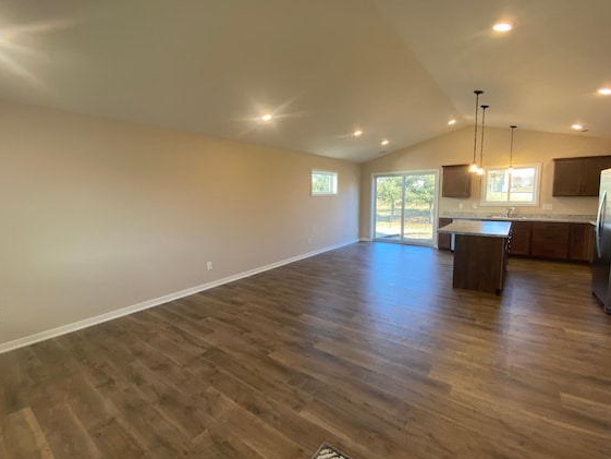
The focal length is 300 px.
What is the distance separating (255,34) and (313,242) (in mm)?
5014

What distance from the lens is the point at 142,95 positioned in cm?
306

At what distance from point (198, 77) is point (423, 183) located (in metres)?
6.56

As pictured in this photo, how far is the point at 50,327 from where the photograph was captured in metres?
3.12

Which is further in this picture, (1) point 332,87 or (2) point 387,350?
(1) point 332,87

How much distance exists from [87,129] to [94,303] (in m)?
1.97

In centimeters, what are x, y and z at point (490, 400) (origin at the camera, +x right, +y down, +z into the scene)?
(130, 120, 213)

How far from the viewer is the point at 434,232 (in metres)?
7.96

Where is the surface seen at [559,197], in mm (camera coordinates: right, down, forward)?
(5319, -666, 6371)

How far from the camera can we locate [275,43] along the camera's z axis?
8.74 ft

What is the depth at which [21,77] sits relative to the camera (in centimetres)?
245

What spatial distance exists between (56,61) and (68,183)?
1.28m

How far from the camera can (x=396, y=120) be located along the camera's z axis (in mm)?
5540

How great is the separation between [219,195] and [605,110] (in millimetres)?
5503

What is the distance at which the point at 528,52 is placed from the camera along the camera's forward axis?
2758 mm

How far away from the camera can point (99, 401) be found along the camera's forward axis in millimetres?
2130

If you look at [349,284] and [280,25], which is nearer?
[280,25]

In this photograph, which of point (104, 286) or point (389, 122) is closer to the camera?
point (104, 286)

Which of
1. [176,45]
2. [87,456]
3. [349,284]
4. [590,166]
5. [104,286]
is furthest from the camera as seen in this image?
[590,166]

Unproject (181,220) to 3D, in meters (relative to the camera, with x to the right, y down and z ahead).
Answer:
(-1.78, -0.13, 4.25)

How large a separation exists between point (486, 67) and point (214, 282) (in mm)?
4569

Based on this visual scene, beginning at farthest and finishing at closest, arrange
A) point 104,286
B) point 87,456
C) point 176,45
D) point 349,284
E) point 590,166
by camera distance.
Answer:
1. point 590,166
2. point 349,284
3. point 104,286
4. point 176,45
5. point 87,456

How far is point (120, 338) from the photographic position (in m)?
3.05
